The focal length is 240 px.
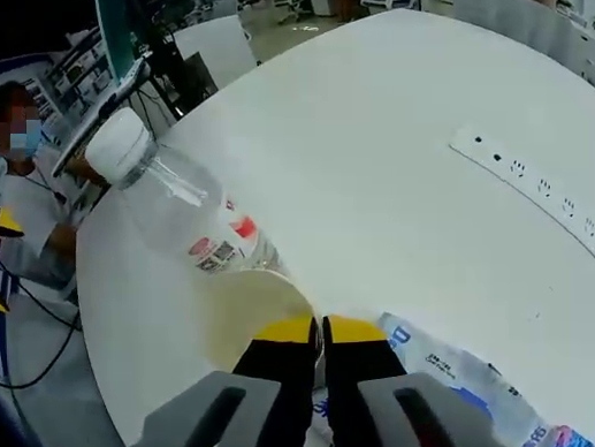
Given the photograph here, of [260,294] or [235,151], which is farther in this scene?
[235,151]

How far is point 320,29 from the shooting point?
8.406 feet

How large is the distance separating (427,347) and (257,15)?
5.10m

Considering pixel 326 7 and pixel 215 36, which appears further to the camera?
pixel 326 7

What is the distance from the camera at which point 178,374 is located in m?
0.19

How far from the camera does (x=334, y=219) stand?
228 mm

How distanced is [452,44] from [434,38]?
0.05m

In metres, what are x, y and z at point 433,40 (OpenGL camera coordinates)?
(0.303, 0.411, -0.368)

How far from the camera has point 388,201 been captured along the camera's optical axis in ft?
0.72

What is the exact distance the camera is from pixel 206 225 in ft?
0.41

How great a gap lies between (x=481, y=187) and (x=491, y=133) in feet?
0.32

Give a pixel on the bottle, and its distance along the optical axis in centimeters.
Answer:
[181, 209], 11.2 centimeters

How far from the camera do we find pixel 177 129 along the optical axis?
42.5cm

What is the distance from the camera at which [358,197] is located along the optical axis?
0.23 meters

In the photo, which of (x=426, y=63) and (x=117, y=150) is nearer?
(x=117, y=150)

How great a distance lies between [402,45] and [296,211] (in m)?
0.44

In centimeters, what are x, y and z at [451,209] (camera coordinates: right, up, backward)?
(14.5, 1.1, -19.6)

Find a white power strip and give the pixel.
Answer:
[538, 197]

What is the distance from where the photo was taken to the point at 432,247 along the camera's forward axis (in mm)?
186

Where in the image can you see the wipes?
[463, 393]

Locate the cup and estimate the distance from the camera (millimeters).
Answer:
[238,307], 127 millimeters
